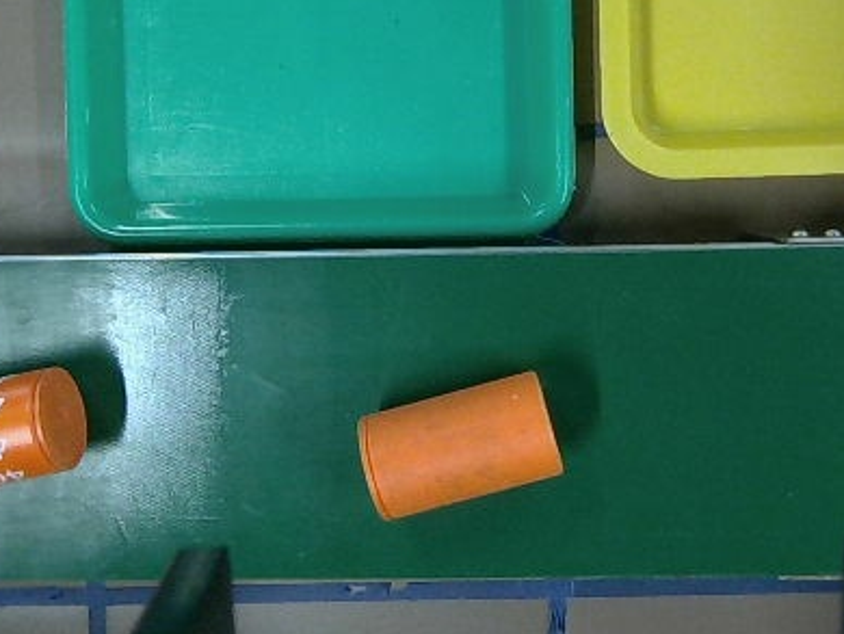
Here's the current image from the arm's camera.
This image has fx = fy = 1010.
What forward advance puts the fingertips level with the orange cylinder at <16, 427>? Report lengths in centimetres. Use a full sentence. Measured along the approach axis, the fingertips are short of the orange cylinder at <16, 427> by 26.9 centimetres.
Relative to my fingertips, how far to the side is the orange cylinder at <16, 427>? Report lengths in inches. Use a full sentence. The lateral shift required before the jaws line up with the orange cylinder at <16, 427> is 8.0 inches to the left.
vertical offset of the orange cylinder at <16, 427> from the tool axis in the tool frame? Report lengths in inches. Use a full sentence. The gripper's vertical error to the orange cylinder at <16, 427>, expressed in its own frame, is 2.8 inches down.
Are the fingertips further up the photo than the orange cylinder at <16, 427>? No.
